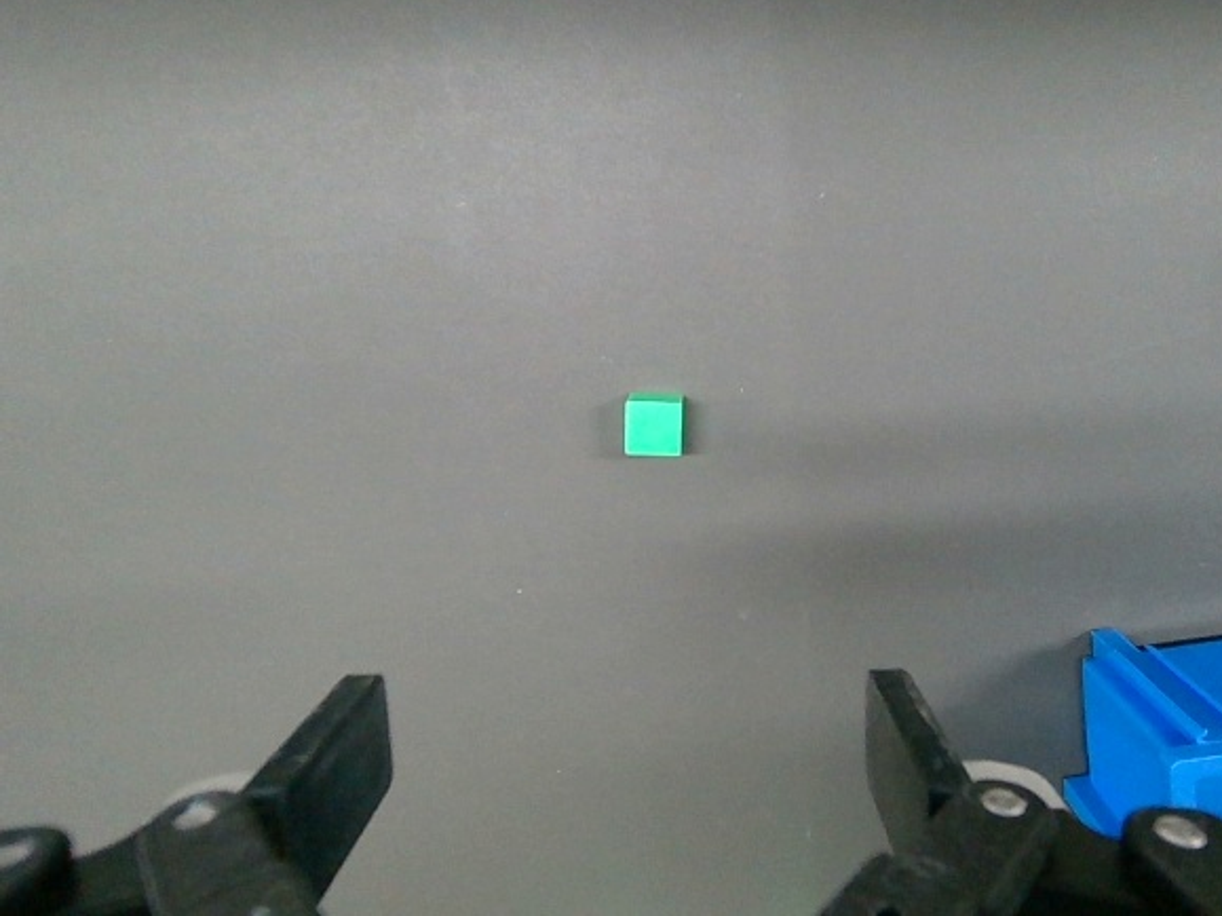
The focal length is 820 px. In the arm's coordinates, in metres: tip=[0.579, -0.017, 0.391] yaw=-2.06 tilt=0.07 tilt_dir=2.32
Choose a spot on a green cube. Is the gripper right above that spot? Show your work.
Green cube: at (657, 427)
Going straight down, the gripper lands at: (680, 421)
Offset right in the image ≈ -0.016 m
Offset up in the image ≈ -0.004 m
Image right, in the arm's axes = (cos(yaw), sin(yaw)) = (cos(-2.06), sin(-2.06)) = (-0.470, -0.883)
Image up, in the arm's axes = (-sin(yaw), cos(yaw)) = (0.883, -0.470)
Move = offset right · image right + offset up · image up = -0.016 · (-0.470, -0.883) + (-0.004) · (0.883, -0.470) = (0.004, 0.016) m
New position = tip + move = (0.579, -0.017) + (0.004, 0.016) = (0.583, -0.001) m
Distance to move = √(0.004² + 0.016²) = 0.016 m
Lined up (within 0.02 m)? 0.016 < 0.02, so yes
